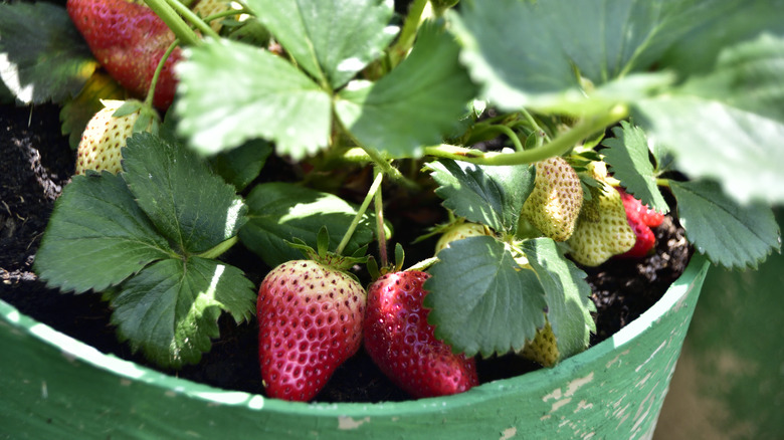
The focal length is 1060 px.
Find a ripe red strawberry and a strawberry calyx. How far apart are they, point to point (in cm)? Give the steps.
Ripe red strawberry: at (307, 326), depth ≈ 30.8 cm
Strawberry calyx: at (328, 254), depth ≈ 32.7 cm
Gap in the image plane ≈ 2.1 cm
Depth gap = 32.7 − 30.8 = 1.9 cm
Distance = √(gap in the image plane² + depth gap²) = √(2.1² + 1.9²) = 2.8 cm
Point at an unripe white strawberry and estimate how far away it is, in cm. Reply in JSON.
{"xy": [601, 224], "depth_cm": 35.7}
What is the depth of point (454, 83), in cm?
27.1
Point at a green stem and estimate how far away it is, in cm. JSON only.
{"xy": [533, 153], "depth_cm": 27.9}
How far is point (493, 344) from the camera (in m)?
0.295
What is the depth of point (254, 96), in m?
0.254
